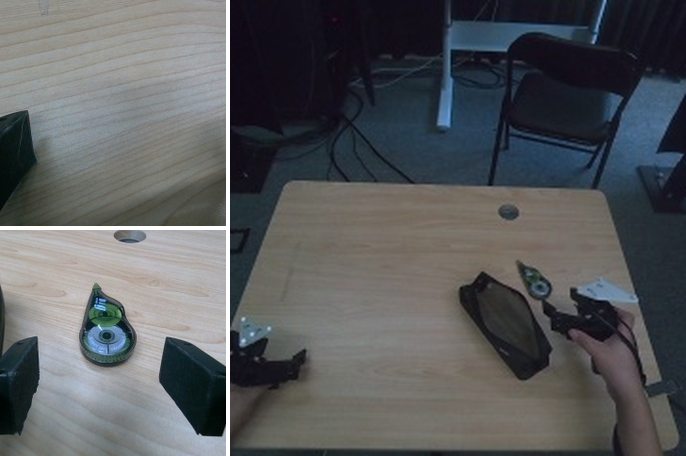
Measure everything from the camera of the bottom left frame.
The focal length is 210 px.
What is the distance between the green correction tape dispenser at (x=107, y=330) and the surface at (x=118, y=273), measured point to point in cm? Number only.

10.9

What is the distance between the surface at (x=154, y=418) and the surface at (x=109, y=377), measured point to point in cm? Number only.

4.4

What is the distance between the surface at (x=145, y=333) and the surface at (x=213, y=312), measured point to point in cm? Number only.

7.7

